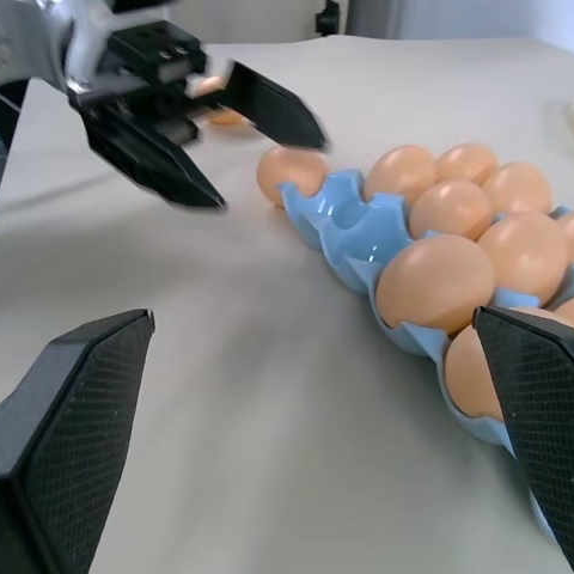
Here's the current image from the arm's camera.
(1) I need the width of the egg at (435,281). A rough figure will do.
Solution: 5 centimeters
(2) How much distance separates the camera from the egg at (435,281)? A rough figure will do.
Solution: 19 centimeters
